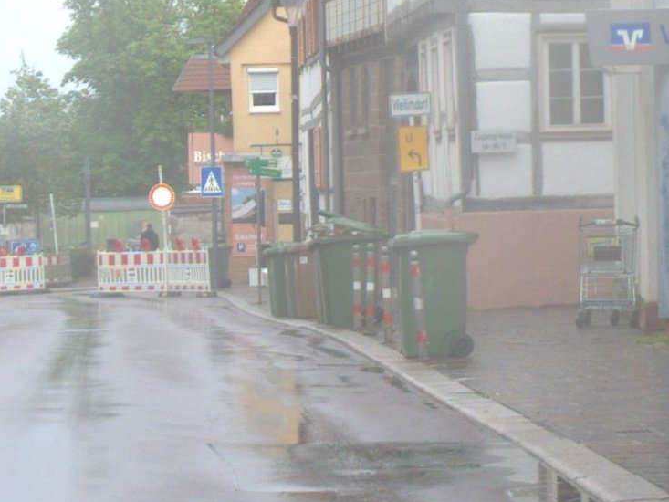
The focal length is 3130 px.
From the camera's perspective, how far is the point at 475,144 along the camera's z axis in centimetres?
4449

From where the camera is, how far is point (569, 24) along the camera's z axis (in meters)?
42.6

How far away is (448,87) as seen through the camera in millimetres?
48554

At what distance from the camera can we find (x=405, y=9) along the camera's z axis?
2127 inches

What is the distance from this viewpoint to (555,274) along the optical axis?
42.6m
